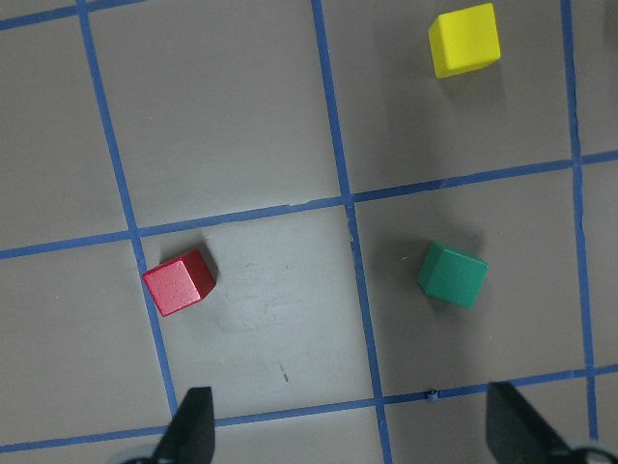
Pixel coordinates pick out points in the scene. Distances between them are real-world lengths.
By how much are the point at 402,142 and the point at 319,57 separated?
12.2 centimetres

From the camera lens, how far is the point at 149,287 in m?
0.455

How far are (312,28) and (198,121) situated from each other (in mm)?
151

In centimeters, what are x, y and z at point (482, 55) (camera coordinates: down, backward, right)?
(-16.2, -40.6, 15.5)

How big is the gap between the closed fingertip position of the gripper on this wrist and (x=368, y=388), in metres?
0.381

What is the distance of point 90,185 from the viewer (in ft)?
1.601

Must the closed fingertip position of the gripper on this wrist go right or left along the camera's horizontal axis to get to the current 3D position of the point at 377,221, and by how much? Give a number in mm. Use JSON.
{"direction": "right", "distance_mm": 58}

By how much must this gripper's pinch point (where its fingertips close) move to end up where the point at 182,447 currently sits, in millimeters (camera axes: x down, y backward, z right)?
(-3, 47, -45)

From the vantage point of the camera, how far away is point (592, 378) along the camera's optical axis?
506mm

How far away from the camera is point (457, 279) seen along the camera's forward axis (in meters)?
0.440

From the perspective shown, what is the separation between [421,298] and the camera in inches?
19.58

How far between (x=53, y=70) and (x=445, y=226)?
446 millimetres

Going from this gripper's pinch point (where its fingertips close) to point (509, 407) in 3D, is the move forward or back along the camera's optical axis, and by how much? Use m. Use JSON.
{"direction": "back", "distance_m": 0.033}

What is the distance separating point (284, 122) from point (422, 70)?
0.151 m

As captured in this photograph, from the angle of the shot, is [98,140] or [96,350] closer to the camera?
[98,140]

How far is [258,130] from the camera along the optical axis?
47.2 centimetres

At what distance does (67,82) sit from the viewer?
1.541 feet

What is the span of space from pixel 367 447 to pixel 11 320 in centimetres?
44.2

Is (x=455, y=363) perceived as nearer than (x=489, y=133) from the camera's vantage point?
No

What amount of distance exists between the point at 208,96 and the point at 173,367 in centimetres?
30.9

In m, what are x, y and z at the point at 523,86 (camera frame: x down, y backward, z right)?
(-0.150, -0.456, 0.216)

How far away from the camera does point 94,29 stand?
46.0 cm

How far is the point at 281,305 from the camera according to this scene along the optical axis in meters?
0.505

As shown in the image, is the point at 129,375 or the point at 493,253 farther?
the point at 129,375

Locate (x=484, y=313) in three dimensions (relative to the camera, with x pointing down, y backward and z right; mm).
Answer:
(89, -498, 192)
